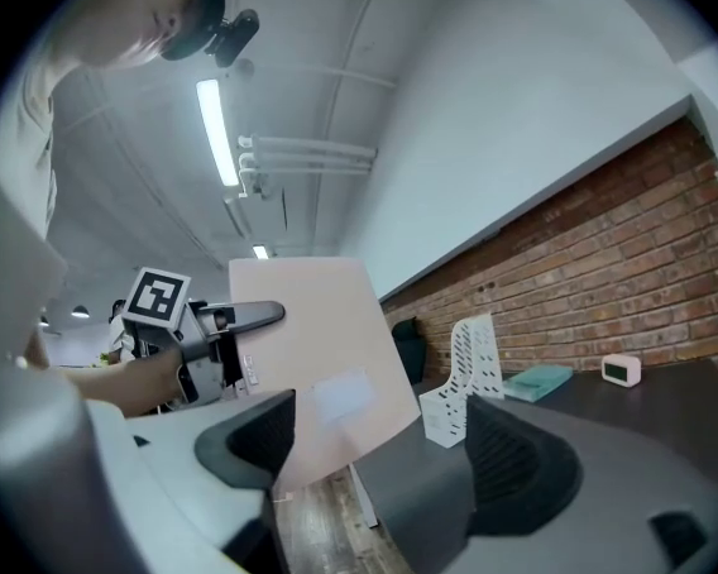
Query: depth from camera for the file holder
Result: Approximately 16.4 in.
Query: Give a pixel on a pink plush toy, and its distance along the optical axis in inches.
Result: I don't see the pink plush toy anywhere in the frame.
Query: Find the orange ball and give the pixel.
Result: I can't spot any orange ball.
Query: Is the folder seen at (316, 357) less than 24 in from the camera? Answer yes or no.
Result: Yes.
